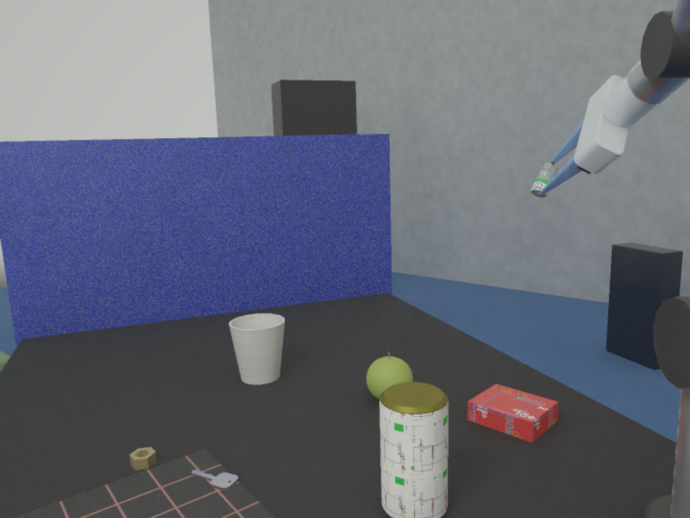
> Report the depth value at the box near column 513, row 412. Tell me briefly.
Looks like 69.8cm.
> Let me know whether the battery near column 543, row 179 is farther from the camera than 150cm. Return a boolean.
false
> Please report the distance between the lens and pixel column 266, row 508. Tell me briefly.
About 56.7cm from the camera.
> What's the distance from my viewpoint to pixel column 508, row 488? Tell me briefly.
58.8cm, roughly.
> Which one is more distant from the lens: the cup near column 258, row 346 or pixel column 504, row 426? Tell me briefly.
The more distant is the cup near column 258, row 346.
